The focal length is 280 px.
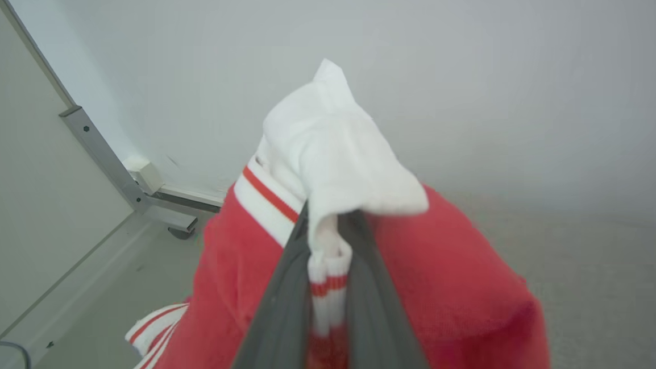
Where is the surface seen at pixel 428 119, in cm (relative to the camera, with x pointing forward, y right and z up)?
(41.0, 15.1, 9.8)

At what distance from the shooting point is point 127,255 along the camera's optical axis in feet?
2.397

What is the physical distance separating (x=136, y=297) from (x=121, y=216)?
0.739 feet

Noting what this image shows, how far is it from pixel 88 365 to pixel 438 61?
85.5cm

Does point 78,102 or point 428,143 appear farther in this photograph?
point 78,102

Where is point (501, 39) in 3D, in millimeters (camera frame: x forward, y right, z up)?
(327, 210, 176)

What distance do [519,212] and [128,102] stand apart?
0.796 meters

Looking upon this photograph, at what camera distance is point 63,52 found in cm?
54.9

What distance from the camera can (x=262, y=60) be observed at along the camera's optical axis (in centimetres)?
43.6

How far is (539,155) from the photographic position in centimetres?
38.9

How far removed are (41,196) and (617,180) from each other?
1049mm

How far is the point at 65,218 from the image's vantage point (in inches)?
23.71

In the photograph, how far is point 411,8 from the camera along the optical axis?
0.337 m

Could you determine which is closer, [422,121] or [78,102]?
[422,121]

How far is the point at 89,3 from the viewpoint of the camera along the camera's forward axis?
461 mm

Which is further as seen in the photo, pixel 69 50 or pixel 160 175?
pixel 160 175

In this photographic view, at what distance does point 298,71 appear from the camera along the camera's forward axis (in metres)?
0.428
